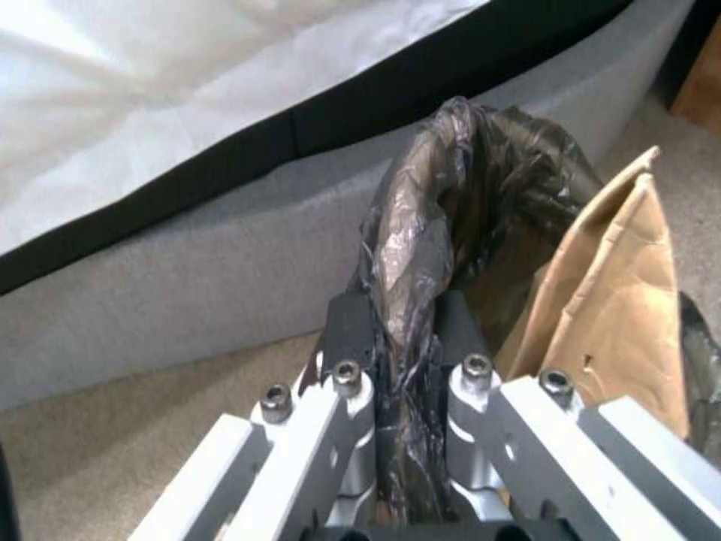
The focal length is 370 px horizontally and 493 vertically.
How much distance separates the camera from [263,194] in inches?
14.24

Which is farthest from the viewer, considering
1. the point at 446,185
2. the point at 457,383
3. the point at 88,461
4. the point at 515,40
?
the point at 88,461

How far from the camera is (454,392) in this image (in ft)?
0.318

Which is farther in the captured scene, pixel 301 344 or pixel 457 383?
pixel 301 344

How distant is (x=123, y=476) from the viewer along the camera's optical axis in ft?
1.589

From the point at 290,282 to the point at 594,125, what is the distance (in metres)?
0.410

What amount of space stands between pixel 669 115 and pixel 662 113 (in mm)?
12

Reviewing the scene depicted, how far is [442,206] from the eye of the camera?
14.7cm

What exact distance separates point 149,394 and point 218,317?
162 millimetres

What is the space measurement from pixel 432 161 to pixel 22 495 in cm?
63.5

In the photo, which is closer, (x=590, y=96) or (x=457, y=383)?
(x=457, y=383)

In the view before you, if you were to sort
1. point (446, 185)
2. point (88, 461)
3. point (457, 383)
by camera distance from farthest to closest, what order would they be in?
point (88, 461)
point (446, 185)
point (457, 383)

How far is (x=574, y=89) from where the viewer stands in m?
0.377

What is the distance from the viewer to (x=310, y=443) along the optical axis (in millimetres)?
78

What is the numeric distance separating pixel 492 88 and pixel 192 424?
493 millimetres

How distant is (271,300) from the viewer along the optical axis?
46.3 cm

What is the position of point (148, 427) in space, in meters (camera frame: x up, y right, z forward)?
(-0.161, -0.295, 0.507)

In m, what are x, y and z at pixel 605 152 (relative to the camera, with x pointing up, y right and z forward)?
(0.140, 0.382, 0.564)

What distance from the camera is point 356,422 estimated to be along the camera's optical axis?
0.096 meters

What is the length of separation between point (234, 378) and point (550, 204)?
1.558ft

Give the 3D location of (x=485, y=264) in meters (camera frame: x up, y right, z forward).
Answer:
(0.003, 0.065, 0.189)

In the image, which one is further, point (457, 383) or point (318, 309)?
point (318, 309)

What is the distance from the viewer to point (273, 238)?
0.389 meters
